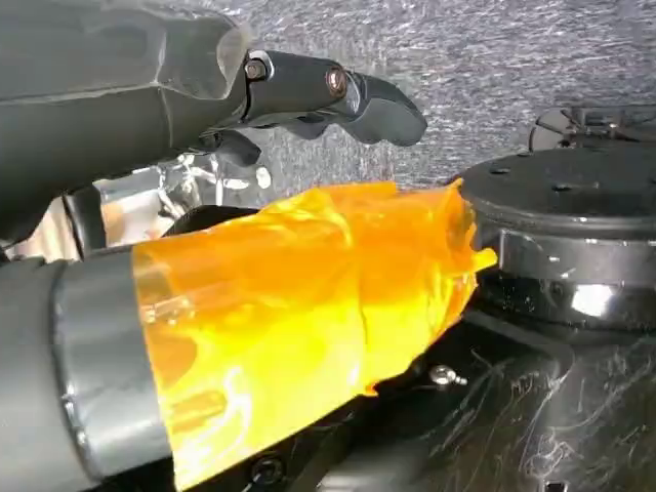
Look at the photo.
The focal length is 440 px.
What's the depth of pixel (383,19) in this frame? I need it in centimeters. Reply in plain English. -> The estimated depth of pixel (383,19) from the camera is 72.2 cm.
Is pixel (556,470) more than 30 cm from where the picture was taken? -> No
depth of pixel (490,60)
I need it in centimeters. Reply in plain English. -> From the viewpoint of this photo, pixel (490,60) is 65.2 cm away.
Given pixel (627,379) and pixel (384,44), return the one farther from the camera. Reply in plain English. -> Out of pixel (627,379) and pixel (384,44), the one further from the camera is pixel (384,44).
